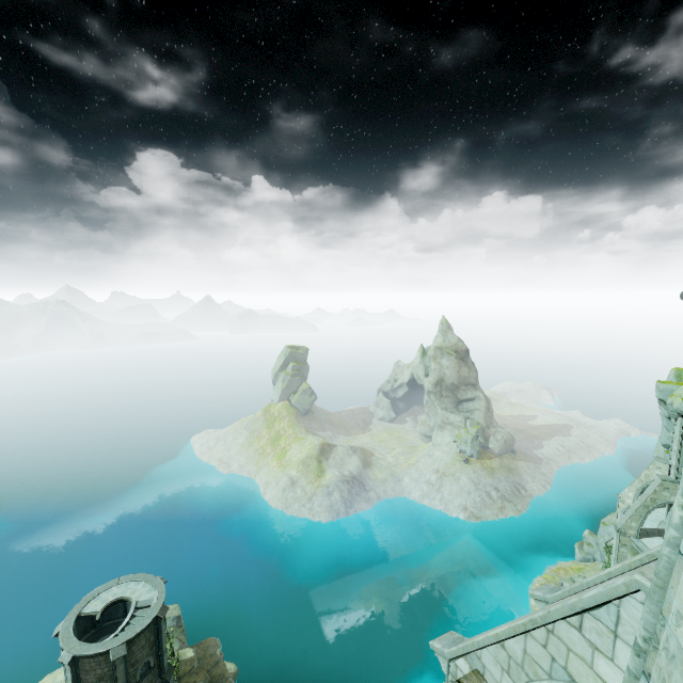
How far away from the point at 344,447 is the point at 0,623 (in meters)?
59.2

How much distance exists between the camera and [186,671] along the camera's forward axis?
31.2m

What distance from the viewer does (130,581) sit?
95.9ft

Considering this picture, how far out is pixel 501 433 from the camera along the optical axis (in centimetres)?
7450

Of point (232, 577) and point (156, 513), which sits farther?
point (156, 513)

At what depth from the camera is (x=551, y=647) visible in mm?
6578

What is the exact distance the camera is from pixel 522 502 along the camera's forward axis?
210 ft

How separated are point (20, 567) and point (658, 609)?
293ft

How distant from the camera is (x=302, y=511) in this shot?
6147 centimetres

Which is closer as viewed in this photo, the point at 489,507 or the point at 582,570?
the point at 582,570

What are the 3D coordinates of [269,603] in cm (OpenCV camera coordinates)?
(-1072, 3898, 5081)

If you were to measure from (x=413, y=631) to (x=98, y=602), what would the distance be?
130 feet

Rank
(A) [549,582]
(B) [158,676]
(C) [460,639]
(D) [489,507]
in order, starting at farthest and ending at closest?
(D) [489,507] > (A) [549,582] > (B) [158,676] > (C) [460,639]

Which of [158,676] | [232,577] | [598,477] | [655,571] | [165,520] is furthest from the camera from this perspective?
[598,477]

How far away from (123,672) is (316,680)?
26.8 metres

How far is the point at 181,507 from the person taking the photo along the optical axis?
233ft

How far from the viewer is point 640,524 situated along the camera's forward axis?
109 ft

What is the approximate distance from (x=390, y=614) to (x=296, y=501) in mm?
22831

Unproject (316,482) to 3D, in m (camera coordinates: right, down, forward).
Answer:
(-4.78, 26.97, 65.12)

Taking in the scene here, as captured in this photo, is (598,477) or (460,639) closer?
(460,639)

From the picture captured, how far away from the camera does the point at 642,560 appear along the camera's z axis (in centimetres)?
870

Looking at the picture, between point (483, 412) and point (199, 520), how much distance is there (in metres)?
64.1

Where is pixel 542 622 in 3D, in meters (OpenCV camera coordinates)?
(3.93, 5.49, 6.66)
